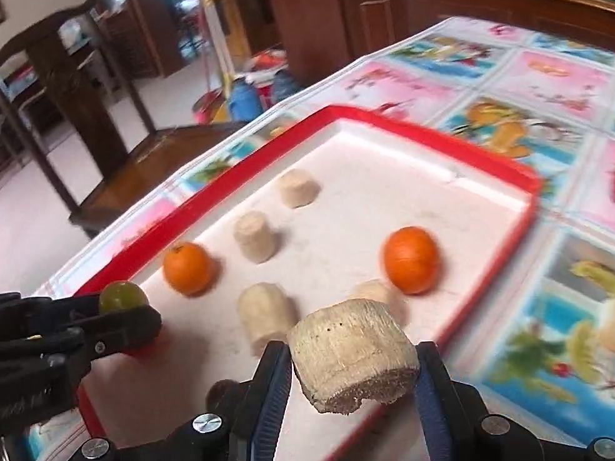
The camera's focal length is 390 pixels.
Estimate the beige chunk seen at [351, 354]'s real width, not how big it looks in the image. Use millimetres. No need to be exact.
34 millimetres.
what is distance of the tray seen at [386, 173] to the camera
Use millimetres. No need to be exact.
288 millimetres.
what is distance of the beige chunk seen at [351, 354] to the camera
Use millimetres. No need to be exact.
103 millimetres.
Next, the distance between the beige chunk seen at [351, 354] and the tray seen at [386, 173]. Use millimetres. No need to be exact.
207 millimetres.
